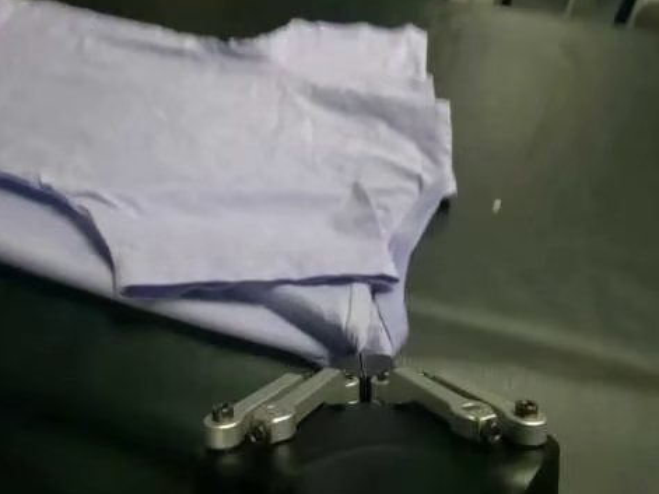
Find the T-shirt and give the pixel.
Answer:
[195,154]

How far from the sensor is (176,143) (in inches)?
13.53

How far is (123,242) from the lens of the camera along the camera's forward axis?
0.275m

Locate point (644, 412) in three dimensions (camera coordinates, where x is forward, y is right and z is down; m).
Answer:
(0.226, 0.158, 0.083)

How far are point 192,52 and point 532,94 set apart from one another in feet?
1.024

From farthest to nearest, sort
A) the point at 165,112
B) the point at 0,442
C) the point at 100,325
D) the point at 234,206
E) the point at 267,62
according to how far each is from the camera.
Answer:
the point at 267,62, the point at 165,112, the point at 234,206, the point at 100,325, the point at 0,442

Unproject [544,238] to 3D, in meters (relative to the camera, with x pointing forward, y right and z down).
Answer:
(0.297, 0.140, -0.005)

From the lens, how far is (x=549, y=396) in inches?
9.11

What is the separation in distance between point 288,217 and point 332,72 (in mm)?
181

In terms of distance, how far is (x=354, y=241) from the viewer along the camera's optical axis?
287 mm

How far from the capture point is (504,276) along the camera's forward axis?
0.909ft

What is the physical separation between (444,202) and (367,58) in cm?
19.1

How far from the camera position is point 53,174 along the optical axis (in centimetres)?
31.4

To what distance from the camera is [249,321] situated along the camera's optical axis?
0.837 ft

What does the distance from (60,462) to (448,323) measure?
205 millimetres

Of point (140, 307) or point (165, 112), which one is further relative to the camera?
point (165, 112)

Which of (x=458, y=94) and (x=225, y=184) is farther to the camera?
(x=458, y=94)

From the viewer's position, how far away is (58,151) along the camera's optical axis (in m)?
0.331
